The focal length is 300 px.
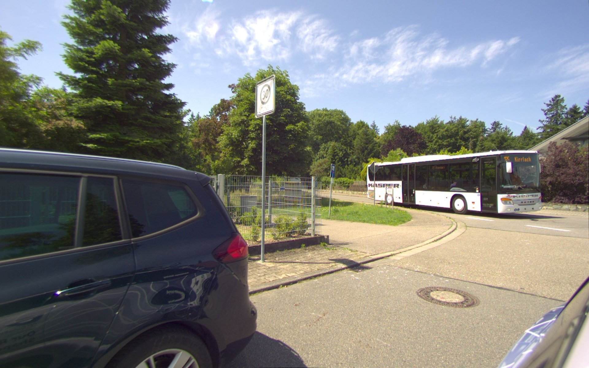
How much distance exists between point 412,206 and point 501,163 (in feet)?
20.1

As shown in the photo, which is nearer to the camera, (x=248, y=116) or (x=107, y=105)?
(x=107, y=105)

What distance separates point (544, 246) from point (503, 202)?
23.7 ft

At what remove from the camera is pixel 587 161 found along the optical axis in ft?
61.5

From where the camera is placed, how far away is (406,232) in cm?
937

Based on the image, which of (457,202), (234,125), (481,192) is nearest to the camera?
(481,192)

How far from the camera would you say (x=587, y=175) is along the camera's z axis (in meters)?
18.9

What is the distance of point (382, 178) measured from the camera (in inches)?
936

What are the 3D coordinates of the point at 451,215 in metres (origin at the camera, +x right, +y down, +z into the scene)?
(7.86, 1.65, 14.85)

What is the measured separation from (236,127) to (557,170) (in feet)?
69.6

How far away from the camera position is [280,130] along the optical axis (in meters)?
20.6

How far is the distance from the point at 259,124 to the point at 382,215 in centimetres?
958

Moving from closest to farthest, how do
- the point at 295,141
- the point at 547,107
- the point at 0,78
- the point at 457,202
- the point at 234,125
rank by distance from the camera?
the point at 0,78, the point at 457,202, the point at 295,141, the point at 234,125, the point at 547,107

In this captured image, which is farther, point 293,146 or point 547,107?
point 547,107

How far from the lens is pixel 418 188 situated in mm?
19067

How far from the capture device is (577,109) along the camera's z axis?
78.8 meters

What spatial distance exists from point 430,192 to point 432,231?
9.32 metres

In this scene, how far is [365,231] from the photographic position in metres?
9.49

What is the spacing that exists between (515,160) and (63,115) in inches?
707

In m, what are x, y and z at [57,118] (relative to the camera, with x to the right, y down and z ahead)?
(-6.91, -1.76, 9.02)

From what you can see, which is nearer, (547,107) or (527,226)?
(527,226)

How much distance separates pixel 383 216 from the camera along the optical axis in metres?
13.3

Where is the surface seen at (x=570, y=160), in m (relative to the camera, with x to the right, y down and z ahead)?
(18.05, -1.25, 19.62)
